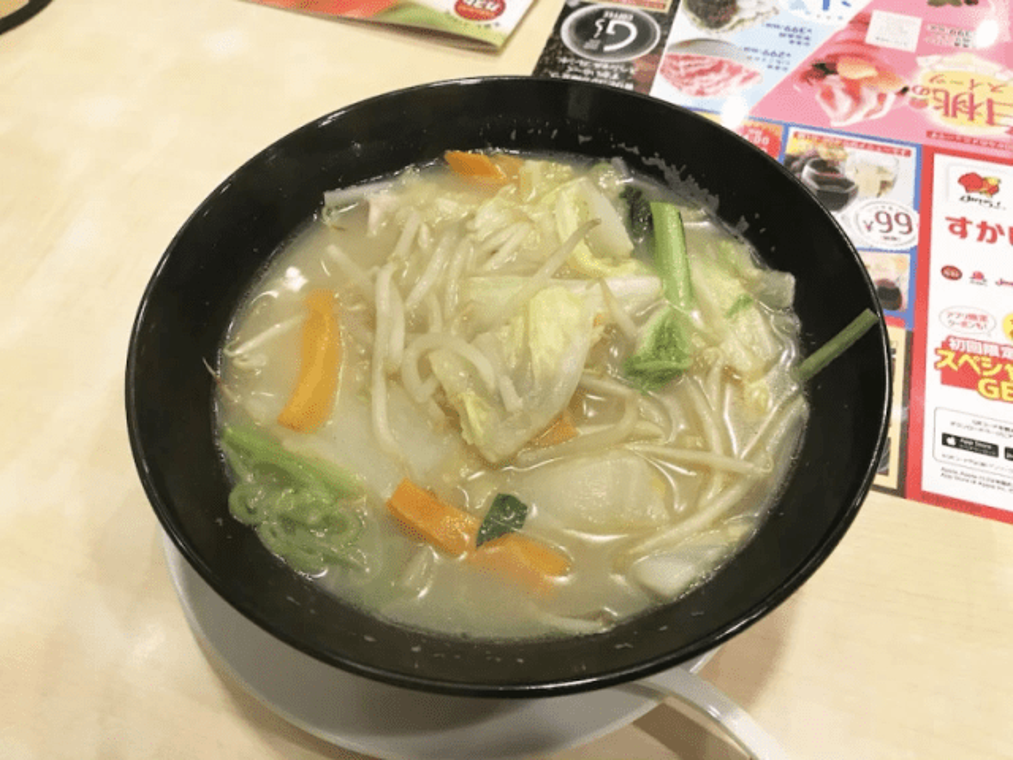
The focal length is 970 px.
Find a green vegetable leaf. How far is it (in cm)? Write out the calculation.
Position in the image: (293, 501)
Edge pixels: (223, 431), (356, 566)
Apparent span = sqrt((356 - 223)^2 + (566 - 431)^2) = 190 px
Actual span: about 5.0 cm
Depth = focal length * actual span / apparent span = 970 * 5.0 / 190 = 25.5 cm
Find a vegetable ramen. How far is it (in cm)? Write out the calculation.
Position in the image: (508, 395)
Edge pixels: (219, 414), (798, 376)
Apparent span = sqrt((798 - 219)^2 + (414 - 376)^2) = 580 px
Actual span: about 16.4 cm
Depth = focal length * actual span / apparent span = 970 * 16.4 / 580 = 27.4 cm
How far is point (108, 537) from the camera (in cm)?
28.7
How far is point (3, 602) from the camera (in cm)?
27.5
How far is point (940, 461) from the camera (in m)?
0.297
